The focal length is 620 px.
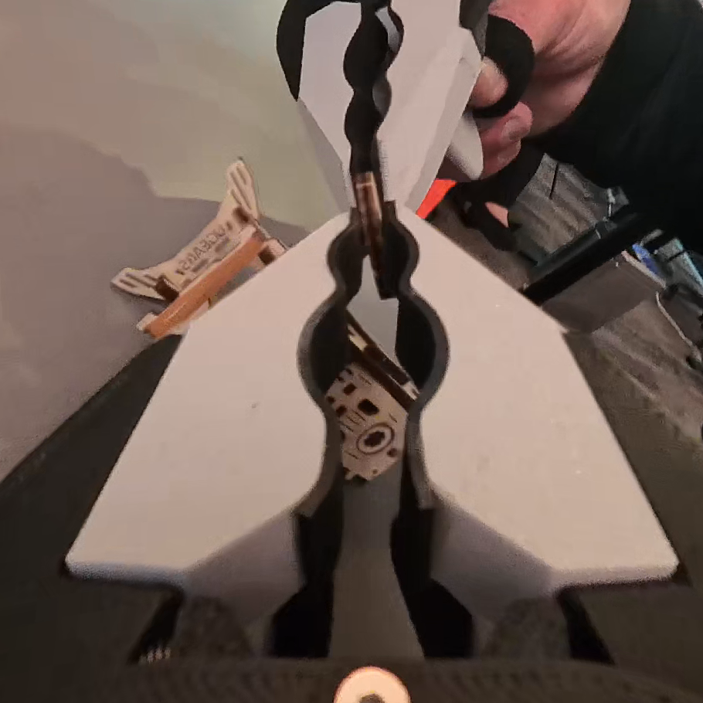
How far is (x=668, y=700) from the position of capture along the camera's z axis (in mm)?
53

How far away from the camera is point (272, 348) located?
3.68 inches

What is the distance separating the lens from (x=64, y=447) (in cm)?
8.0

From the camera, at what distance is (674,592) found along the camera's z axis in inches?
2.51

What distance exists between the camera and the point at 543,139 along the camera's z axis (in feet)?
0.950

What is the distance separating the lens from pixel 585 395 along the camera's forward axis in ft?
0.276

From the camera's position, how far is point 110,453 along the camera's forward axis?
0.259ft

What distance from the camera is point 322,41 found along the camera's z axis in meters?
0.202

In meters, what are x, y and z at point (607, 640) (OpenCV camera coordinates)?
(0.024, 0.026, 0.060)

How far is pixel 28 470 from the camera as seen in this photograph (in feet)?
0.254
